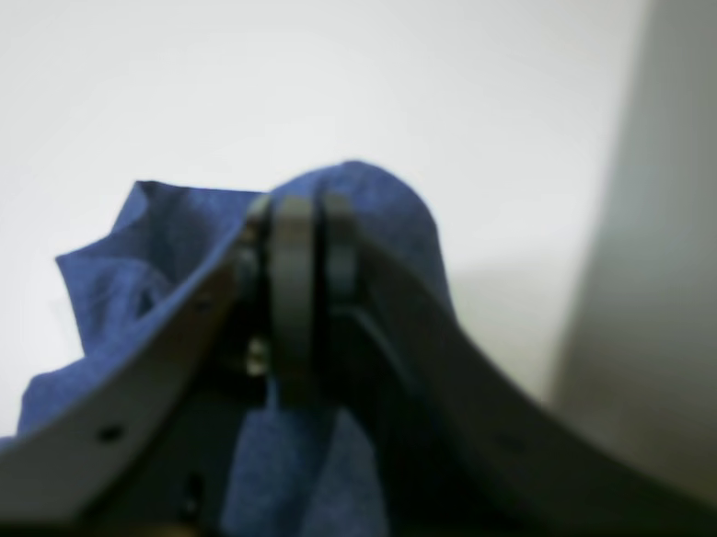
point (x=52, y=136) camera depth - 0.255 m
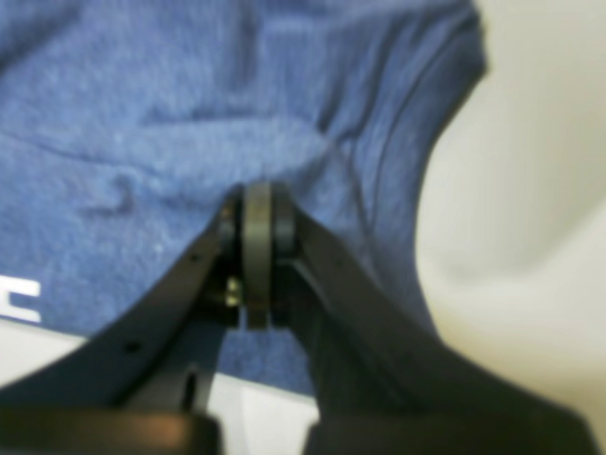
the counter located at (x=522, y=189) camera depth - 0.176 m
